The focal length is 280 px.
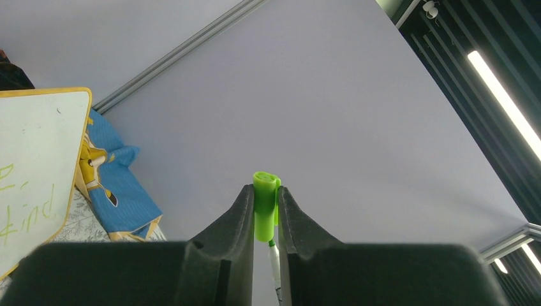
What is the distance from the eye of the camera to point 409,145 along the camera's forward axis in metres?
0.812

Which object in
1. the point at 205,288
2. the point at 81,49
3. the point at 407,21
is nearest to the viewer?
the point at 205,288

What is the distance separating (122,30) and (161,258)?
0.828 m

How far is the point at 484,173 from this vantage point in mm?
785

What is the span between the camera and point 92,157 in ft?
2.319

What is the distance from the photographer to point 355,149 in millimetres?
835

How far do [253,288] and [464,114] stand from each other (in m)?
2.631

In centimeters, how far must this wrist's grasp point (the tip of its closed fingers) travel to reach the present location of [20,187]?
39.2

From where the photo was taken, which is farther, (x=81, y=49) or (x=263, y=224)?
(x=81, y=49)

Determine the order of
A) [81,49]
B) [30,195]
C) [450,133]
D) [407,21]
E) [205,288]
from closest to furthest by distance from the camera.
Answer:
1. [205,288]
2. [30,195]
3. [81,49]
4. [450,133]
5. [407,21]

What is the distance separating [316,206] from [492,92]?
6.686ft

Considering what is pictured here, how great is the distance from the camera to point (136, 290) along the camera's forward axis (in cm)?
3.0

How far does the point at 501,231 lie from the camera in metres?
0.761

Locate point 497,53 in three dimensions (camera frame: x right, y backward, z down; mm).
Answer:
(1547, -1858, -705)

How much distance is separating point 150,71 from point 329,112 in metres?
0.599

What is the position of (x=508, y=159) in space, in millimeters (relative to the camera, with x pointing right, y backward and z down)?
(1998, -2289, 27)

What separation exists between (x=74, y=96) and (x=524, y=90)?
248.4 cm

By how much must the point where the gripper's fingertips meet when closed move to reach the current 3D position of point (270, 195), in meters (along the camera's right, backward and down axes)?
(0.002, 0.007, 0.002)

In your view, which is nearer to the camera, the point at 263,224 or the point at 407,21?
the point at 263,224

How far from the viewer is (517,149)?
2.159 meters

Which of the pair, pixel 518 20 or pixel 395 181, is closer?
pixel 395 181

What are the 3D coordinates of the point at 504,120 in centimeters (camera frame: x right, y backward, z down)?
(185.1, -215.0, -27.9)

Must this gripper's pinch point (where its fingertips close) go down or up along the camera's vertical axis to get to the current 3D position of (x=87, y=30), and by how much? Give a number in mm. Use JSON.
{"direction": "up", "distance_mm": 313}

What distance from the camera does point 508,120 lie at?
6.983 ft

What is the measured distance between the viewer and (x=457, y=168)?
2.601ft

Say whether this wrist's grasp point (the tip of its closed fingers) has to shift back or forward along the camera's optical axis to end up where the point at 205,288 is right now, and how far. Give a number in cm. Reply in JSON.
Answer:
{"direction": "back", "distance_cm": 10.4}

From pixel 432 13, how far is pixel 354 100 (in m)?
1.874
